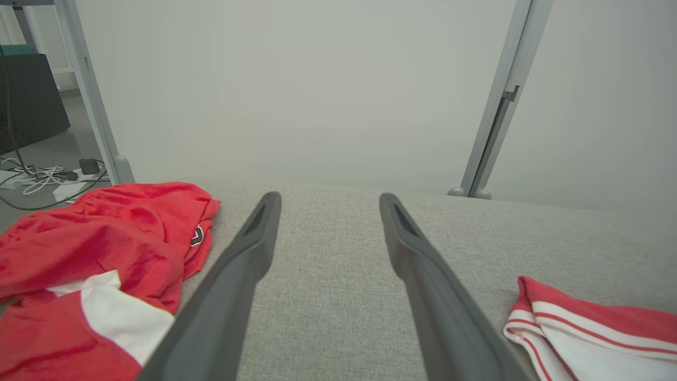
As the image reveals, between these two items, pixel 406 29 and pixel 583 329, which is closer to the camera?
pixel 583 329

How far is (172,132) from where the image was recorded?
2.310 ft

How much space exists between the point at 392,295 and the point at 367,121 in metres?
0.482

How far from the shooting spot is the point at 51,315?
0.533ft

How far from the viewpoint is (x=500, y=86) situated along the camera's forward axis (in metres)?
0.568

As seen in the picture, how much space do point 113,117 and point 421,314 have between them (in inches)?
36.77

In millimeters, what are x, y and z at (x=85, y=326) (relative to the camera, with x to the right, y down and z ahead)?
(-157, 89, 153)

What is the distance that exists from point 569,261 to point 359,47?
51.8cm

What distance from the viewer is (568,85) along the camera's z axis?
545 millimetres

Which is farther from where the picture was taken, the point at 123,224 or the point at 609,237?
the point at 609,237

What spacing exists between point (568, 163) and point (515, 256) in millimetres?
541

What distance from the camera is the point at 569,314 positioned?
0.609 ft

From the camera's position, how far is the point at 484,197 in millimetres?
689

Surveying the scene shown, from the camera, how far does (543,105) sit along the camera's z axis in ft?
1.873

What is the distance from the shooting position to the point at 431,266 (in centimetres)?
7.1

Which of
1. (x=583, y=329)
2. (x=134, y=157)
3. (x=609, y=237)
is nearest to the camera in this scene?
(x=583, y=329)

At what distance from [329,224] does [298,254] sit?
0.202ft

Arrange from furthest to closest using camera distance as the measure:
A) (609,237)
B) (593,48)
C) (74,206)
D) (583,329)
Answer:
(593,48) > (609,237) > (74,206) > (583,329)

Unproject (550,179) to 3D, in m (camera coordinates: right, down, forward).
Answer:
(0.544, -0.012, 0.649)

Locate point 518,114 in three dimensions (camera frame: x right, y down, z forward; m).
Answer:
(0.417, -0.160, 0.589)

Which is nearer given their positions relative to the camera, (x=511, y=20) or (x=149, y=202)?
(x=149, y=202)

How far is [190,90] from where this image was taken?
0.643 metres

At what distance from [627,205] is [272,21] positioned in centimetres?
100.5
